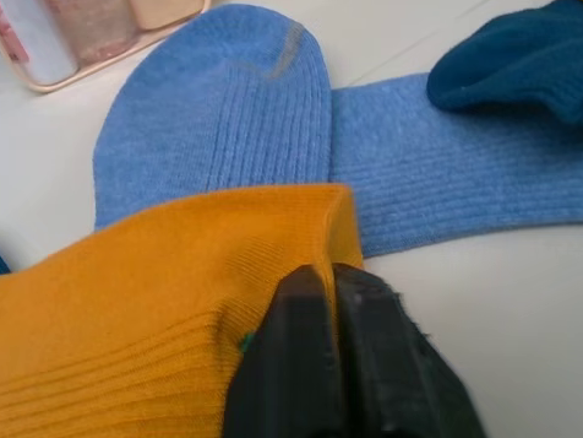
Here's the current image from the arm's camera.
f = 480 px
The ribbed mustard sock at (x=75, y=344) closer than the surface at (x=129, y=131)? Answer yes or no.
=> yes
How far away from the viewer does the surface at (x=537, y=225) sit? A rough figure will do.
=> 117 millimeters
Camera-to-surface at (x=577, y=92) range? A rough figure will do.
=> 103 millimeters
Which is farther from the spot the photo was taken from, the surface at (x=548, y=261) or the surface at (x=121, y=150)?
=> the surface at (x=121, y=150)
